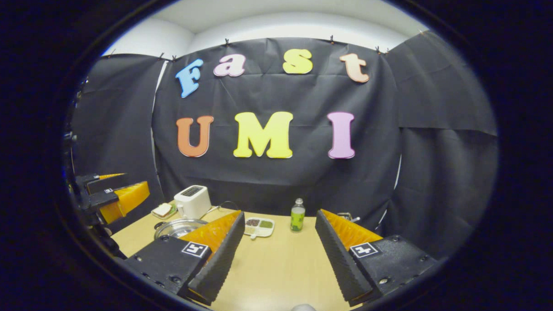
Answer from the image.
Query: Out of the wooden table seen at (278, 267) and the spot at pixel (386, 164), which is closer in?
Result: the wooden table seen at (278, 267)
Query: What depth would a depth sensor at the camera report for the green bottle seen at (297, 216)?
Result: approximately 612 millimeters
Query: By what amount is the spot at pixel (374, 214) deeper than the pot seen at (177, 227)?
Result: approximately 410 millimeters
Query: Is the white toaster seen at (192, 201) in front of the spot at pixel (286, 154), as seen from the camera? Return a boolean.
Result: true
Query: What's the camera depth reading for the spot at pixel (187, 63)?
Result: approximately 776 millimeters
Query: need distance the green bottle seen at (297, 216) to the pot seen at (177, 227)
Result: approximately 540 millimeters
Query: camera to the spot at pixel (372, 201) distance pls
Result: approximately 834 millimeters
